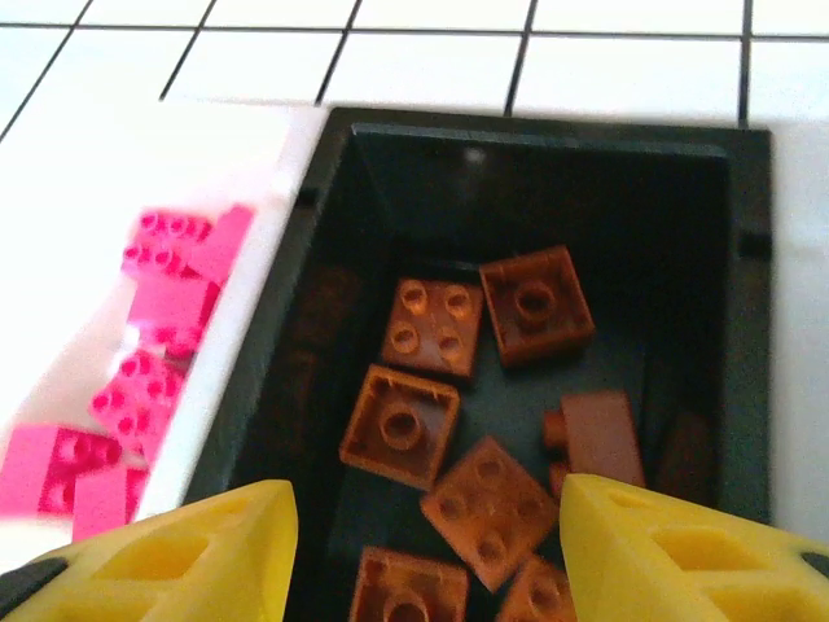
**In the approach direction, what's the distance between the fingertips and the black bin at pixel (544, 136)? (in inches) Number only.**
3.0

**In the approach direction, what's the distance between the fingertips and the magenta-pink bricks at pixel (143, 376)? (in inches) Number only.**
3.8

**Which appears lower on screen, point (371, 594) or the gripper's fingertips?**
point (371, 594)

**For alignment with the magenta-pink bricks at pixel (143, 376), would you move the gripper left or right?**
left

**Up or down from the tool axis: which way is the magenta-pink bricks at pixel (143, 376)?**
down

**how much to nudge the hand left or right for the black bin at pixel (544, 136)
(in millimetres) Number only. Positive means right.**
+33

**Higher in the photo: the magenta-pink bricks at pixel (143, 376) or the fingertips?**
the magenta-pink bricks at pixel (143, 376)

